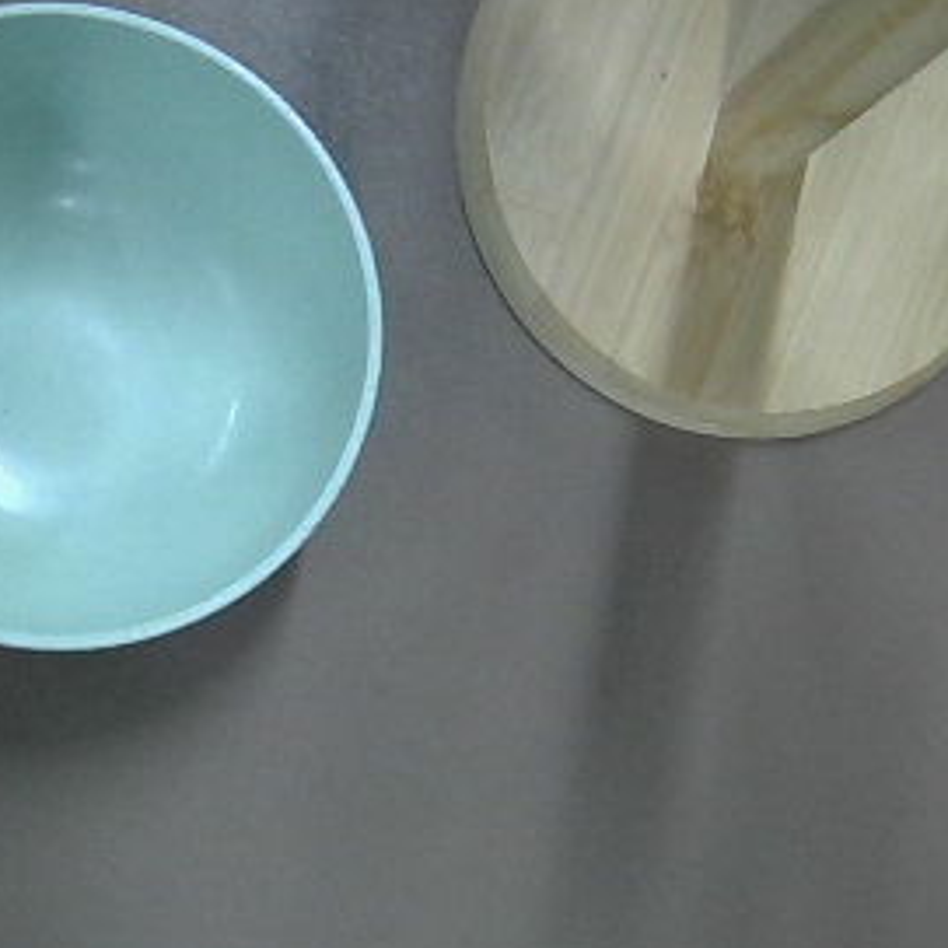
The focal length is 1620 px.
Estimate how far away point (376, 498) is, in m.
0.394
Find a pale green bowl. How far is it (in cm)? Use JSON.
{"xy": [54, 323], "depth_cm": 37.9}
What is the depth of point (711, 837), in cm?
39.9
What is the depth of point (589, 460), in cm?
39.9
